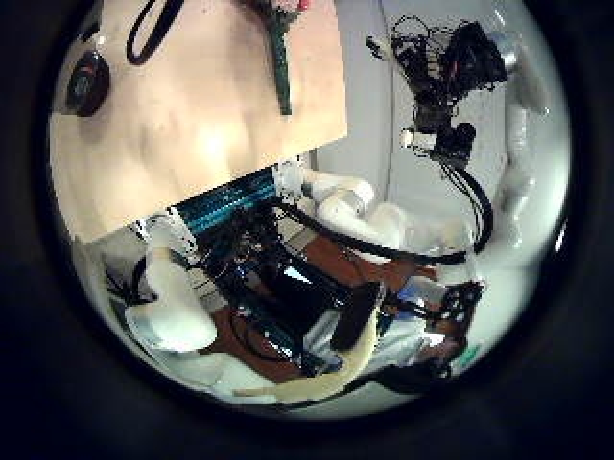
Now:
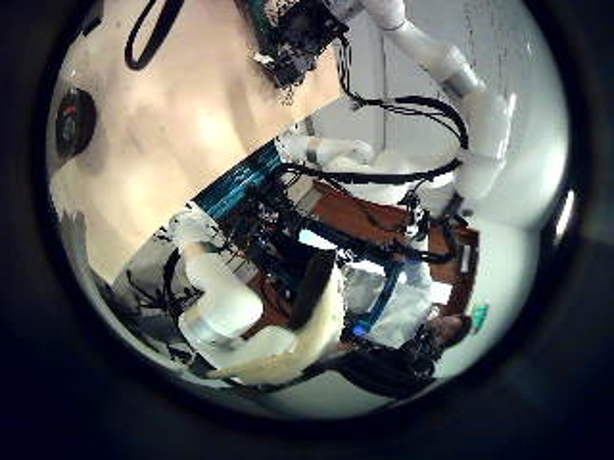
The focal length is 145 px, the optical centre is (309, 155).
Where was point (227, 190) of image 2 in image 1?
[212, 207]
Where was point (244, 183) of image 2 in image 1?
[231, 205]
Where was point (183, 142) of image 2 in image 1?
[179, 146]
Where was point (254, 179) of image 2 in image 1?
[242, 203]
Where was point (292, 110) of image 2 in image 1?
[295, 140]
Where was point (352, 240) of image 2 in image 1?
[338, 286]
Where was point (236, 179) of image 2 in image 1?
[224, 198]
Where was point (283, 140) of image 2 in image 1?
[281, 169]
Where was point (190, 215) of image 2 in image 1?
[169, 221]
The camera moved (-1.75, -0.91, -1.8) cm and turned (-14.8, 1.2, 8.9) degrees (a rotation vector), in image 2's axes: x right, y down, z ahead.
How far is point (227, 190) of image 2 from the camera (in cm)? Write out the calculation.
In image 1: (212, 207)
Lens distortion: too large to triangulate
Estimated depth ~ 41.1 cm
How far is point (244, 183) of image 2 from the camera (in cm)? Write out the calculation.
In image 1: (231, 205)
Lens distortion: too large to triangulate
Estimated depth ~ 45.6 cm
